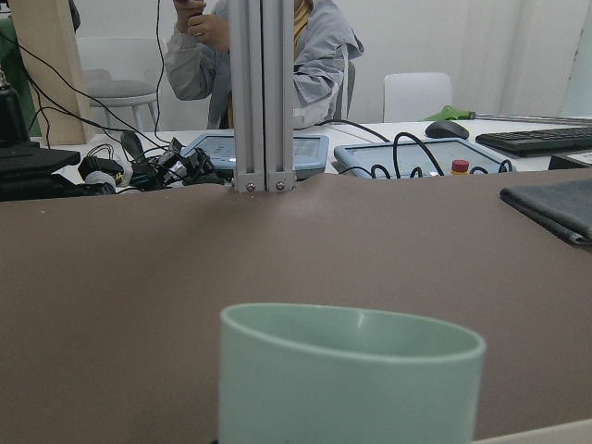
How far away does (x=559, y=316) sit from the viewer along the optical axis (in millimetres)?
294

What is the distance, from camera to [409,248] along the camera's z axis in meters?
0.38

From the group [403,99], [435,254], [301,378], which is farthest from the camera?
[403,99]

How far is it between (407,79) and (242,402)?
191.3 centimetres

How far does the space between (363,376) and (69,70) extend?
3.486ft

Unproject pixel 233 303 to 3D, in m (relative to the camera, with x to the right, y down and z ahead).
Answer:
(-0.044, 0.056, 0.304)

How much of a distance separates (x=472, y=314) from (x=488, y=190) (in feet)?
0.82

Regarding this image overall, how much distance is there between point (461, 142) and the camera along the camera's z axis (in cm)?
91.9

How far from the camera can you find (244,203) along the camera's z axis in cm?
45.7

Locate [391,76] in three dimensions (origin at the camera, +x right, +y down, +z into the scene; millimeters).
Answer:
(398, -619, 1797)

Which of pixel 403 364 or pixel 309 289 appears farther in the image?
pixel 309 289

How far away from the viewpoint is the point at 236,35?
40.8 centimetres

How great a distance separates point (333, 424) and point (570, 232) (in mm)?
376

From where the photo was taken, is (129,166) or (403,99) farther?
(403,99)

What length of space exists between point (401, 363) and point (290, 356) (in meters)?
0.03

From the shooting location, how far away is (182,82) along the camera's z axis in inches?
47.88

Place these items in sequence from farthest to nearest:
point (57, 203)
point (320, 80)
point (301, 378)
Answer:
point (320, 80), point (57, 203), point (301, 378)

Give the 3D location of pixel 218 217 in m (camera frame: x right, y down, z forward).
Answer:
(-0.077, -0.007, 0.427)

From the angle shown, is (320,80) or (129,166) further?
(320,80)

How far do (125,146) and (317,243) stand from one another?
583 millimetres

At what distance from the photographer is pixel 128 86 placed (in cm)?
194.1

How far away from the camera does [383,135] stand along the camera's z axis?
107.5 centimetres

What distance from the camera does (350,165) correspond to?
80.1cm
